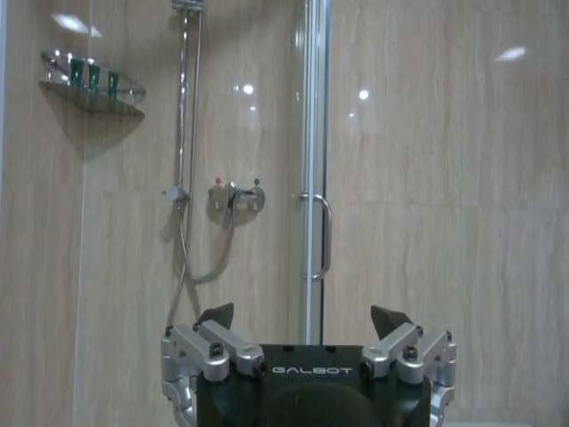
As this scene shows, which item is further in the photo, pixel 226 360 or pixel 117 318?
pixel 117 318

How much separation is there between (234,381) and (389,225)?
3.404 feet

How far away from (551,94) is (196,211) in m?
1.42

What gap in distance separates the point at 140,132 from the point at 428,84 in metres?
1.09

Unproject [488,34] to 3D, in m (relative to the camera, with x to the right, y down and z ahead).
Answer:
(0.788, -0.529, 1.145)

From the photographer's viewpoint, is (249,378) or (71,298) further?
(71,298)

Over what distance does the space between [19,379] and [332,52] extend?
126.3 centimetres

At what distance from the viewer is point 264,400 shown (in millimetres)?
123

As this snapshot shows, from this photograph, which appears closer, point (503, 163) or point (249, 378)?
point (249, 378)

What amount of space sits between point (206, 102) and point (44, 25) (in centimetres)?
48.7

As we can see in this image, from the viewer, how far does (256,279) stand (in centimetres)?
104.6

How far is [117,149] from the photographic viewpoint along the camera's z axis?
1.04 meters

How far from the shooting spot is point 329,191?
3.537 feet

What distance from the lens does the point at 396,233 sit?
1.09 metres

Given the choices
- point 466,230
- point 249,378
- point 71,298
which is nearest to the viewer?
point 249,378

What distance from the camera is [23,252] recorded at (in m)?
0.81

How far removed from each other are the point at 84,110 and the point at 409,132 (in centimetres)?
118.9

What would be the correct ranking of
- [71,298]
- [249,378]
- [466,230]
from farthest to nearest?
1. [466,230]
2. [71,298]
3. [249,378]

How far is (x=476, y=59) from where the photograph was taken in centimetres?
114.0

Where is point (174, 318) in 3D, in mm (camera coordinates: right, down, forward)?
(-404, 279, 1020)

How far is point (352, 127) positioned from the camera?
1.10 meters

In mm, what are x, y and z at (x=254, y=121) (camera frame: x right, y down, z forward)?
(-127, -256, 1079)

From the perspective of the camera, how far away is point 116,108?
3.315ft
